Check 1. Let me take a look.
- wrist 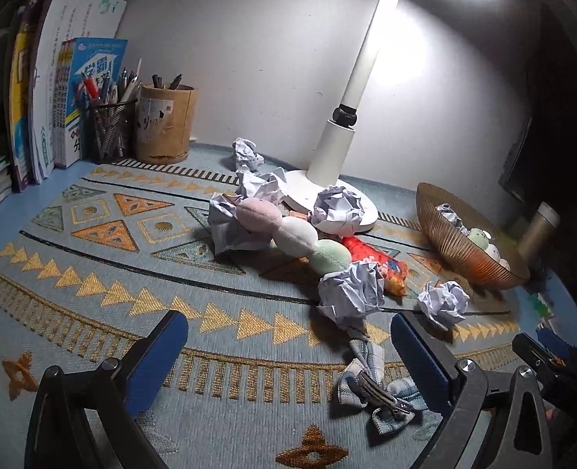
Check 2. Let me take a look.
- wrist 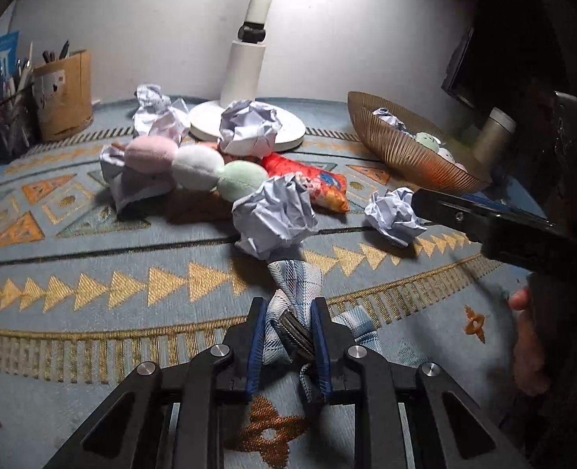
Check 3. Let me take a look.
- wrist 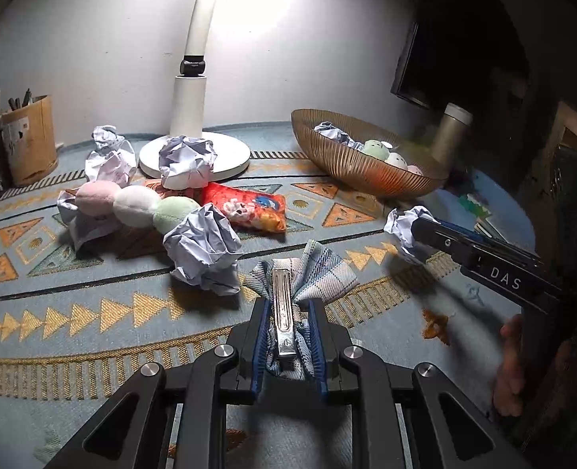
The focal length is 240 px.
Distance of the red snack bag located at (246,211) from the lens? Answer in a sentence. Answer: The camera sees the red snack bag located at (246,211) at a depth of 21 cm.
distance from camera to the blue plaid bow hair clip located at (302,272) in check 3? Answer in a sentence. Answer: The blue plaid bow hair clip located at (302,272) in check 3 has a depth from the camera of 13 cm.
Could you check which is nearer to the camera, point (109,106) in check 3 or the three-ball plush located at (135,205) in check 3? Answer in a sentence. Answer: Measured from the camera, the closer of point (109,106) in check 3 and the three-ball plush located at (135,205) in check 3 is the three-ball plush located at (135,205) in check 3.
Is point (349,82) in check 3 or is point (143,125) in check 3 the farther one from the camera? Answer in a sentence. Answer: Depth comparison of point (349,82) in check 3 and point (143,125) in check 3: the farther is point (349,82) in check 3.
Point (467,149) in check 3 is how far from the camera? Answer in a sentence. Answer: Point (467,149) in check 3 sits 50 cm from the camera.
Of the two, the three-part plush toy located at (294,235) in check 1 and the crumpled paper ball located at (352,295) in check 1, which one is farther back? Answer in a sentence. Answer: Comparing the crumpled paper ball located at (352,295) in check 1 and the three-part plush toy located at (294,235) in check 1, the more distant object is the three-part plush toy.
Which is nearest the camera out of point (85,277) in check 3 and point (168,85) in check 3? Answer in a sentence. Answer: When point (85,277) in check 3 and point (168,85) in check 3 are compared by distance to the camera, the closer is point (85,277) in check 3.
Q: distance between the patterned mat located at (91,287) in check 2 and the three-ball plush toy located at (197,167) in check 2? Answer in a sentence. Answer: A straight line from the patterned mat located at (91,287) in check 2 to the three-ball plush toy located at (197,167) in check 2 would be 10 cm long.
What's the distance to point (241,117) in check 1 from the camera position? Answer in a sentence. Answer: The distance from the camera to point (241,117) in check 1 is 39 cm.
